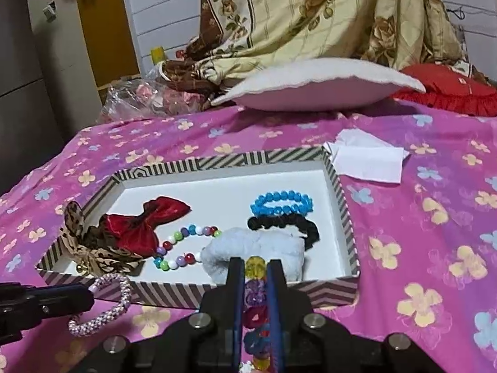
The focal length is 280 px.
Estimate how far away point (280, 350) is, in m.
0.07
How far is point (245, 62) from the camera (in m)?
0.85
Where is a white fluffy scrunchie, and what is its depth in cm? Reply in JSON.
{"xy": [244, 244], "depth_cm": 22.0}
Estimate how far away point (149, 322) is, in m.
0.21
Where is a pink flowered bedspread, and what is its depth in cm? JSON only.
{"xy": [477, 191], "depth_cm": 27.4}
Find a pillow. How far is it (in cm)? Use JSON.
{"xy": [324, 83], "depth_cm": 48.3}
